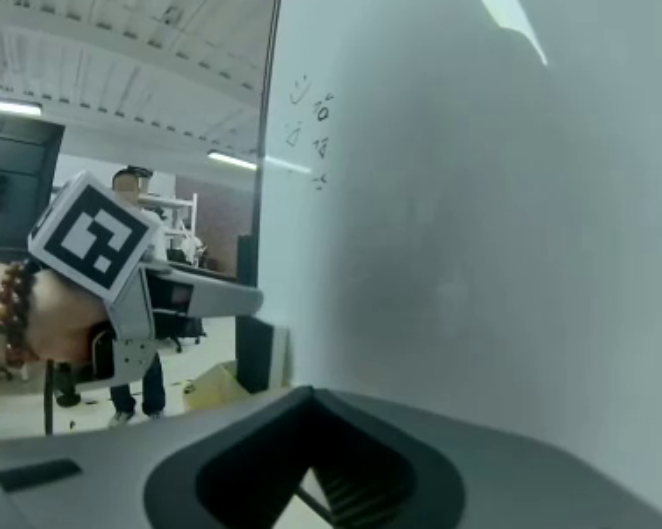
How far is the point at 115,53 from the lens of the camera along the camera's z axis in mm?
1412

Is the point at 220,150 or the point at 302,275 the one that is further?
the point at 220,150

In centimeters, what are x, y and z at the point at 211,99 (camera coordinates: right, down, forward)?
(-135.2, -188.3, 254.0)

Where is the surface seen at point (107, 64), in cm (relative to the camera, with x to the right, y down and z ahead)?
(-212.0, -190.5, 165.3)

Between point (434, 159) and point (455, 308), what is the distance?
10.1 centimetres

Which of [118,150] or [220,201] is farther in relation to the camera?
[220,201]

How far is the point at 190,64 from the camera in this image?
1899 millimetres

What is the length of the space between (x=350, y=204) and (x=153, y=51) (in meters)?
2.742

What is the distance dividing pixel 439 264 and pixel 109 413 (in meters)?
2.325

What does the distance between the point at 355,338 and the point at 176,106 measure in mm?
3601

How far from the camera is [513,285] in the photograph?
135 millimetres

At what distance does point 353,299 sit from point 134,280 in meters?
0.171

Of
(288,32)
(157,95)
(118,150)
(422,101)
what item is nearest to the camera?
(422,101)

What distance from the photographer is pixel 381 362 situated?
7.87 inches

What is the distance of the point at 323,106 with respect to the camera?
25.3 cm

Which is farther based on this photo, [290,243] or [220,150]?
[220,150]

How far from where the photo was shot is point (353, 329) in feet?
0.728

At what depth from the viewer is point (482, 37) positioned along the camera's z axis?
0.135 metres

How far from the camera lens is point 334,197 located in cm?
24.0

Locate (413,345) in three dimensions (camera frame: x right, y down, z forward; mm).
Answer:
(59, 57, 181)

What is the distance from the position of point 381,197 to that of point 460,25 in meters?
0.148

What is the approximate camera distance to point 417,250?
181mm

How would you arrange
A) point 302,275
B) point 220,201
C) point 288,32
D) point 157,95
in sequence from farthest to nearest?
point 220,201 → point 157,95 → point 288,32 → point 302,275
